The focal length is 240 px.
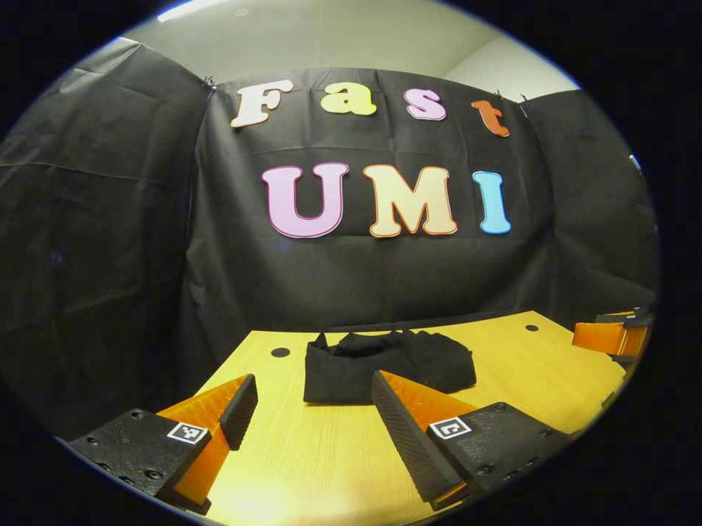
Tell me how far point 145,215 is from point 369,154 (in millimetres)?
786

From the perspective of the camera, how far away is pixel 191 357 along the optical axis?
67.4 cm

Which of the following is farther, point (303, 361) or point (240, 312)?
point (240, 312)

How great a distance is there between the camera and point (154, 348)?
0.479 metres

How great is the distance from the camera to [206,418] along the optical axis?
0.065m

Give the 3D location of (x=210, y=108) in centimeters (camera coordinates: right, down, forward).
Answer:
(-56.8, -78.3, 64.8)

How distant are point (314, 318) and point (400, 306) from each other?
319mm

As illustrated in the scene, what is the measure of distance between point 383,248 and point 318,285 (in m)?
0.269

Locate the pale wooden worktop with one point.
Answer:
[312,460]

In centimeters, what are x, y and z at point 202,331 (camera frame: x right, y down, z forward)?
(-58.3, 31.7, 75.2)

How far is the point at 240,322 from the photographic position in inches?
31.35

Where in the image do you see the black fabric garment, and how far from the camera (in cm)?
[385,364], 50.5 cm

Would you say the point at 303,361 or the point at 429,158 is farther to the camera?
the point at 429,158

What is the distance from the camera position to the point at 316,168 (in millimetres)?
742

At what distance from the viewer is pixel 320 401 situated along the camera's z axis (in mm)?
386

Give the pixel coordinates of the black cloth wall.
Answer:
(85, 248)

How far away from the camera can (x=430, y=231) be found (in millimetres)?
817

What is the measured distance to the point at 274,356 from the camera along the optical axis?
0.564m

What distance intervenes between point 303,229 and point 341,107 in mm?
586

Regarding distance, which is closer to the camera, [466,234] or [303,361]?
[303,361]
